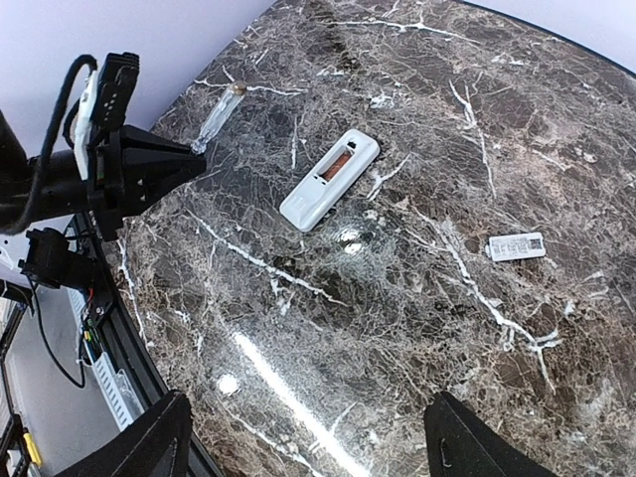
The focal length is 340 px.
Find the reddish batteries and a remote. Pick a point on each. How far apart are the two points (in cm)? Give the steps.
Reddish batteries: at (338, 165), depth ≈ 37.7 cm
Remote: at (316, 195), depth ≈ 36.9 cm
Offset in the image plane ≈ 4.3 cm
Depth offset = 37.7 - 36.9 = 0.8 cm
Straight-line distance = √(offset in the image plane² + depth offset²) = √(4.3² + 0.8²) = 4.4 cm
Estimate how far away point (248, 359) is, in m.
0.358
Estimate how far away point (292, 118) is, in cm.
45.4
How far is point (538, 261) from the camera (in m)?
0.270
